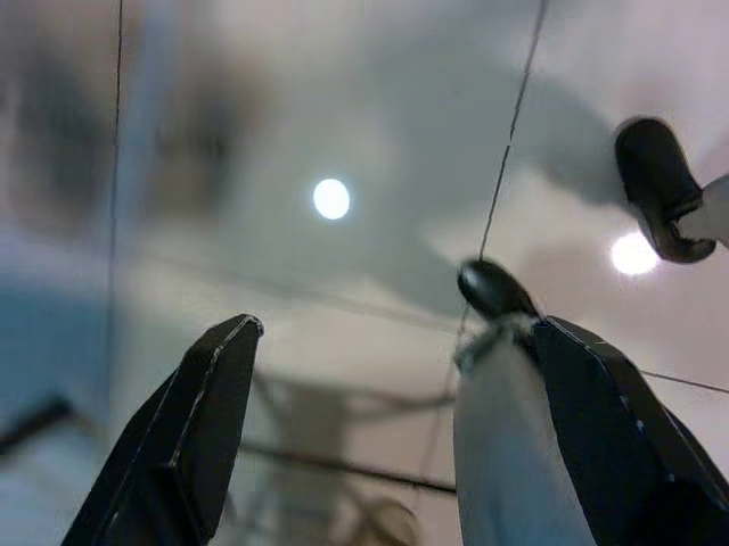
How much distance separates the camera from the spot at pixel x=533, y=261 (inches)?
The spot at pixel x=533, y=261 sits about 24.9 inches away.
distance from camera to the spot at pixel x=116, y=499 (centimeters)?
I'd say 6.3 centimeters.
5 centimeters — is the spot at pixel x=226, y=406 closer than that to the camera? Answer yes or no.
no
